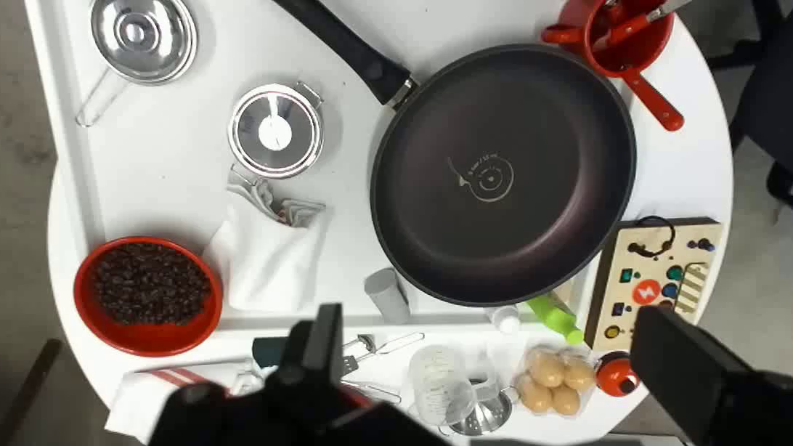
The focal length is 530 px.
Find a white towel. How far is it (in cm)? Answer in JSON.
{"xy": [263, 253], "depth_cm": 66.8}
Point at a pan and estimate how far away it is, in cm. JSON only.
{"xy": [505, 168], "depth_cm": 65.3}
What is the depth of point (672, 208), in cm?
70.8
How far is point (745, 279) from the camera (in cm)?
166.3
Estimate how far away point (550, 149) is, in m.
0.649
